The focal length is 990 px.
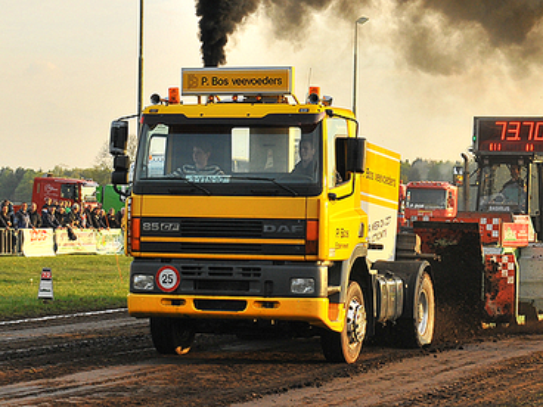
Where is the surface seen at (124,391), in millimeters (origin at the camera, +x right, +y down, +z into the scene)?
(-1419, 1818, 9564)

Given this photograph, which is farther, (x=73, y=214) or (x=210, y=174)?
(x=73, y=214)

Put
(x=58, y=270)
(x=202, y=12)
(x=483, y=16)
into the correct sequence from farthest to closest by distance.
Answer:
(x=58, y=270) > (x=483, y=16) > (x=202, y=12)

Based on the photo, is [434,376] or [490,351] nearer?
[434,376]

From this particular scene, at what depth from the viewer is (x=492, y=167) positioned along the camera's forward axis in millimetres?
20718

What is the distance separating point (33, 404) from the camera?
8.76 m

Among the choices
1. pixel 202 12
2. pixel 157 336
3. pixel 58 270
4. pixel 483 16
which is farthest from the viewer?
pixel 58 270

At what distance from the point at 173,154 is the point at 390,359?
3811 mm

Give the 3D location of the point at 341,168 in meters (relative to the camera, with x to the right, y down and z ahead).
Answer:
(0.79, -0.39, 11.12)

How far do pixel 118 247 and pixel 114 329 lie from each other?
72.2ft

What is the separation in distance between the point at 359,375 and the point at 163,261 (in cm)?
251

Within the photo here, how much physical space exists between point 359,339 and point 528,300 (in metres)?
6.09

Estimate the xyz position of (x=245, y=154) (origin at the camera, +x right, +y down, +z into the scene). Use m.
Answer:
(-0.29, -0.55, 10.93)

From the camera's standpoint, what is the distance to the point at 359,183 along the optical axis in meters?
11.9

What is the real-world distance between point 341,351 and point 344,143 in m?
2.45

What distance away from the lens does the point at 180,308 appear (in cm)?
1100

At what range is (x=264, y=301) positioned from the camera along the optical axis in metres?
10.8

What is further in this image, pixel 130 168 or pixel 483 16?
pixel 483 16

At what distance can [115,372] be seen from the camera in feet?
35.4

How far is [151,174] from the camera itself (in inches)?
437

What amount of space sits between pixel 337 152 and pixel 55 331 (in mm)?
6167

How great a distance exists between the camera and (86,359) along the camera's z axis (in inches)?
466

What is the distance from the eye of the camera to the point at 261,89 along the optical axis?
449 inches
